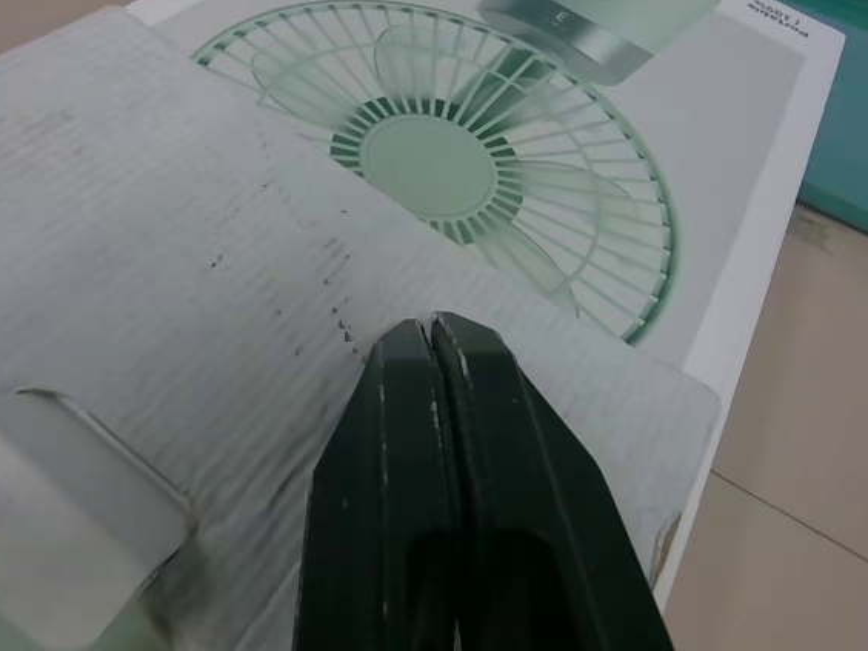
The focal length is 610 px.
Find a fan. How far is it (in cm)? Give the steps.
Pixel: (454, 116)
Edge pixels: (294, 6), (669, 265)
Apparent size = √((669 - 294)² + (265 - 6)²) = 456 px
Actual size ≈ 10.8 cm
Distance = focal length × actual size / apparent size = 610 × 10.8 / 456 = 14.4 cm
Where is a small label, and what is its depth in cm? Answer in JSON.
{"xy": [757, 5], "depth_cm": 19.6}
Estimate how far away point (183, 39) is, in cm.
13.7
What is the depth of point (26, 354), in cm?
8.7
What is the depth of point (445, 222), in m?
0.132
